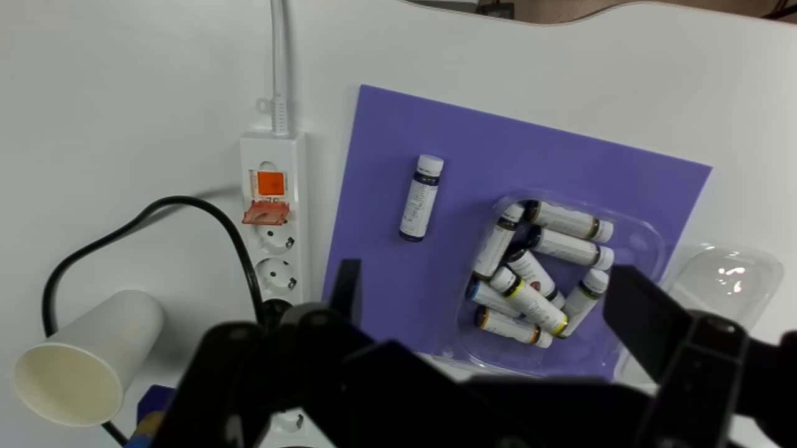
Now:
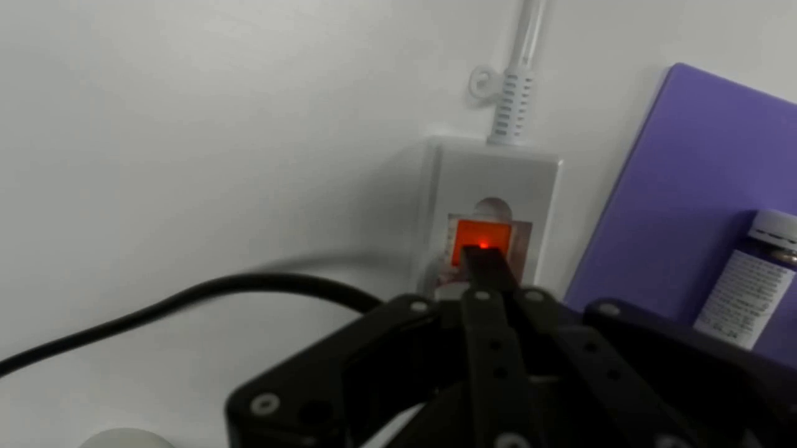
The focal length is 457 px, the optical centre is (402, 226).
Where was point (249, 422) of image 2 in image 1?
on the gripper
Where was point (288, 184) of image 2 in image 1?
[180, 161]
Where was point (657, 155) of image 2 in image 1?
[364, 131]
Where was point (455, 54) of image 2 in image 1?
[248, 90]
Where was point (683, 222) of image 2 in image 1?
[387, 165]
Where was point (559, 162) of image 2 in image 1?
[292, 142]
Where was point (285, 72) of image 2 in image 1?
[167, 106]
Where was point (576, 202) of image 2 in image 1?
[329, 158]
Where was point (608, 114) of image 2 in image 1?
[333, 112]
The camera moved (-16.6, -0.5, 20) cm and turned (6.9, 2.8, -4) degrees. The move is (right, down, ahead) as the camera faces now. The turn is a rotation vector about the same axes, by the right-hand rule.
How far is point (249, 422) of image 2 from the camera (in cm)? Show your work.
Same point in image 1: it moves with the camera, so can't triangulate
Depth by eye ≈ 8.1 cm
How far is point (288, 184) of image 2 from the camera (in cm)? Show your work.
Same point in image 1: (180, 161)
Lens distortion: small
Corrected for the turn = (180, 161) rotated by (-6.9, -2.8, 4) degrees = (158, 199)
Shift in x = 158 − 288 = -130 px
Pixels from centre = 158 − 402 = -244 px
Depth = (focal length × move right − pixels from centre × move ahead) ÷ shift = (457 × (-16.6) − (-244) × 20) ÷ (-130) = (-7586.2 − (-4880)) ÷ (-130) = -2706.2 ÷ (-130) = 20.8 cm
